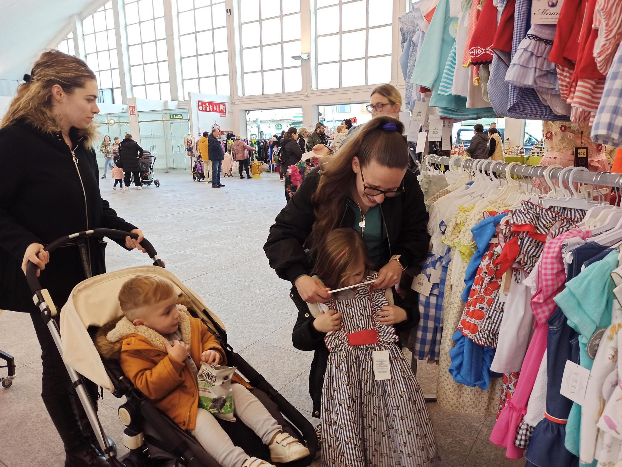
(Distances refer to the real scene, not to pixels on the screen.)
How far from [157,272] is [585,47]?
1.65 m

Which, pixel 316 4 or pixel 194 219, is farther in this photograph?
pixel 316 4

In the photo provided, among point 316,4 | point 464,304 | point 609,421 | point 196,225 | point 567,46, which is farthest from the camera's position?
point 316,4

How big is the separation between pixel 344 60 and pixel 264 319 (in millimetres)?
14432

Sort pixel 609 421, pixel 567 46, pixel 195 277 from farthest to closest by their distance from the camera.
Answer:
pixel 195 277 → pixel 567 46 → pixel 609 421

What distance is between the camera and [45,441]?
6.68 feet

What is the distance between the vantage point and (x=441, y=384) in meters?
1.72

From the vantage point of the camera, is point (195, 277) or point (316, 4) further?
point (316, 4)

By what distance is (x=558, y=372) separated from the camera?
125 cm

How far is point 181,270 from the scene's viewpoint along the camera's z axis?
14.5 ft

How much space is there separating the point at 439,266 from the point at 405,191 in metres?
0.34

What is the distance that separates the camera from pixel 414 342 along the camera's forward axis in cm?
188

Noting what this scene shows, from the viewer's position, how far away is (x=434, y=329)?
1.82 m

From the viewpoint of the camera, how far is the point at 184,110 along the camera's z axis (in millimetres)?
19406

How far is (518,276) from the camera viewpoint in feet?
4.67

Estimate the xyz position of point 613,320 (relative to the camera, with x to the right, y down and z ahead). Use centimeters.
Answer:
(76, 22, 110)

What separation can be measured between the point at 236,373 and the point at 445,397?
32.0 inches

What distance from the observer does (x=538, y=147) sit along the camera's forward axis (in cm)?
580

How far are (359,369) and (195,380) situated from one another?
0.59m

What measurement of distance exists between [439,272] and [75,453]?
1.66 meters

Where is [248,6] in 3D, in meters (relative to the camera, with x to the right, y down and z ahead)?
(-2.50, -9.08, 17.59)

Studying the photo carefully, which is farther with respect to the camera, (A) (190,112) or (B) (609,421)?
(A) (190,112)

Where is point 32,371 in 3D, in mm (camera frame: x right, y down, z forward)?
(-1658, 821, 2615)
